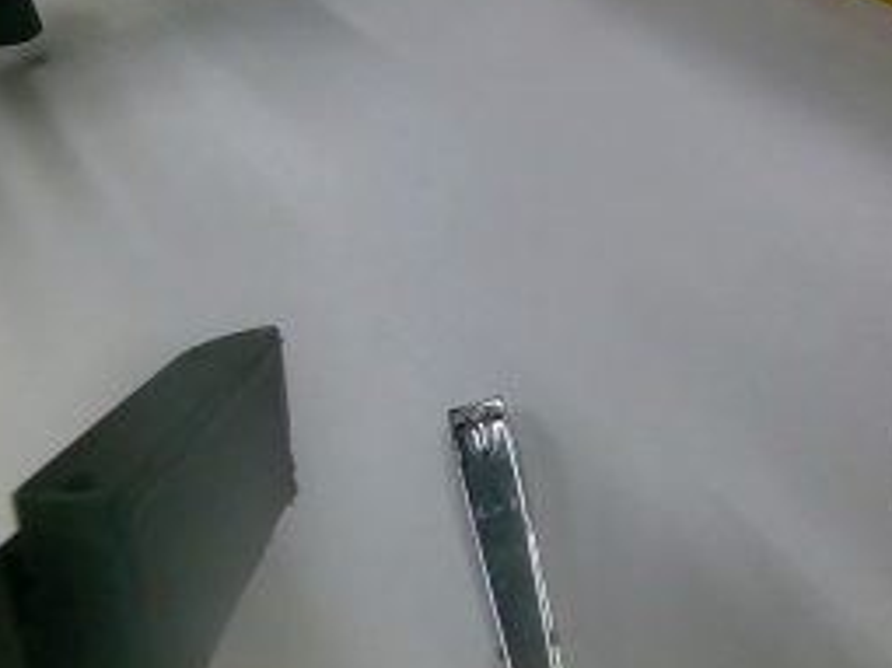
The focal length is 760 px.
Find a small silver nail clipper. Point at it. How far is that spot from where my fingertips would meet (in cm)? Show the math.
Where the fingertips would meet: at (594, 358), depth ≈ 11.2 cm
Small silver nail clipper: at (505, 550), depth ≈ 14.0 cm
Forward = object depth - fingertip depth = 14.0 - 11.2 = 2.8 cm
Right of the fingertips ≈ -1.4 cm
Down from the fingertips ≈ 3.7 cm
Total distance = √(forward² + right² + down²) = √(2.8² + (-1.4)² + 3.7²) = 4.8 cm
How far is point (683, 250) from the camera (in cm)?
18.5
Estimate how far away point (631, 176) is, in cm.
20.5
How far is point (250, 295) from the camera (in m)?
0.195
